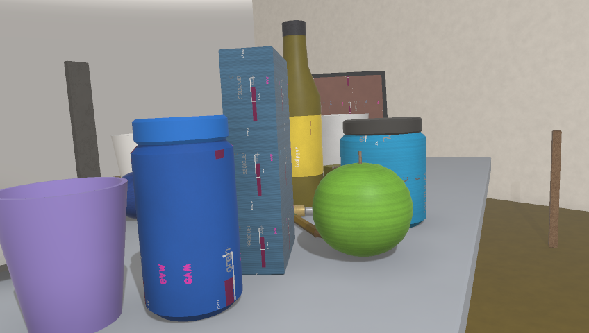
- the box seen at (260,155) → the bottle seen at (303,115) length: 0.217 meters
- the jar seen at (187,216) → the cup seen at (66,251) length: 0.065 meters
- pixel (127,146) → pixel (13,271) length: 0.341 meters
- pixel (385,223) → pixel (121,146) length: 0.389 meters
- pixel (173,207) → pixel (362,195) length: 0.141 meters
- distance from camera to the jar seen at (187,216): 0.234 meters
